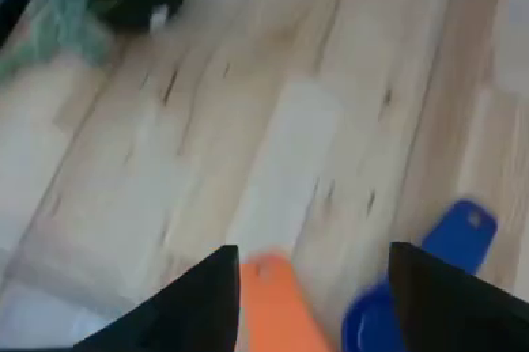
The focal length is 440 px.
The blue measuring cup sideways from the fingers: how far?
[A] right: 3.9 in [B] left: 3.9 in
Answer:
A
How much distance separates the camera from the blue measuring cup?
[A] 10.2 in [B] 18.7 in
Answer:
A
